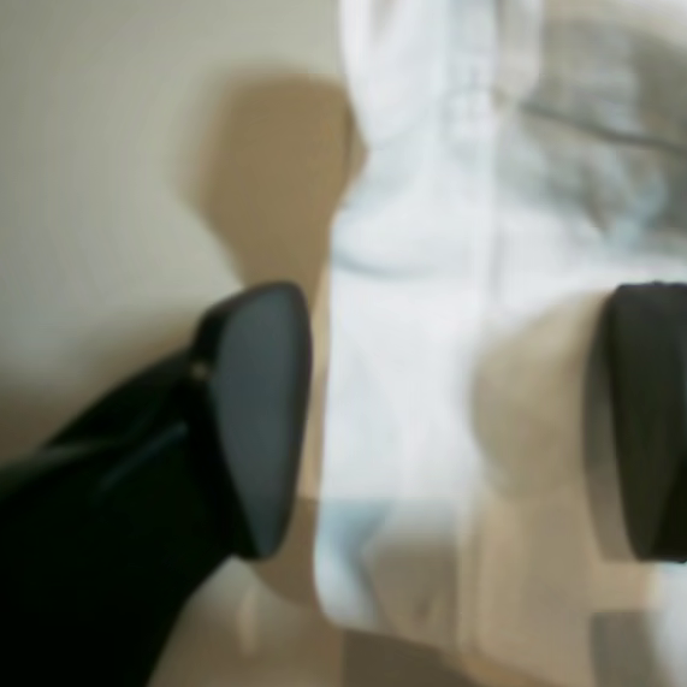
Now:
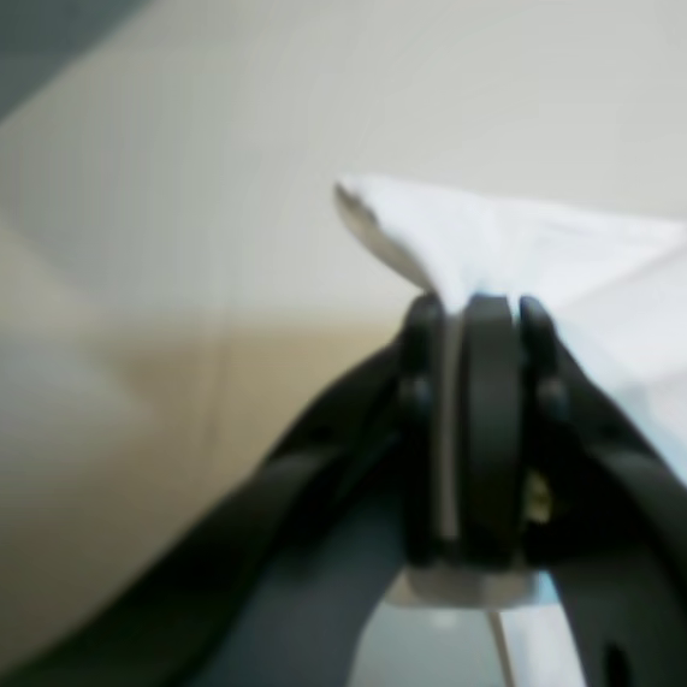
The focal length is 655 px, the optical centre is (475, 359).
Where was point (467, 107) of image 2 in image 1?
out of view
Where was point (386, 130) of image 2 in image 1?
out of view
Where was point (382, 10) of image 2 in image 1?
out of view
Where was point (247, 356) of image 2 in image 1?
out of view
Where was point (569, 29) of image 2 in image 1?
out of view
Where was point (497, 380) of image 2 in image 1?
moved
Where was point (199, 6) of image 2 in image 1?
out of view
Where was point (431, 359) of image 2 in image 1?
on the gripper
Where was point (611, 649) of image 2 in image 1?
on the gripper
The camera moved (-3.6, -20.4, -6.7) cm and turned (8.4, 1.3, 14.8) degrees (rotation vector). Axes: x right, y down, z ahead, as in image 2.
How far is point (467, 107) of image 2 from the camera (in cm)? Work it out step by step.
Same point in image 1: out of view, so can't triangulate
Estimated depth ≈ 22.9 cm
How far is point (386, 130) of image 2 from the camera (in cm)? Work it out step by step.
Same point in image 1: out of view, so can't triangulate
Estimated depth ≈ 23.9 cm
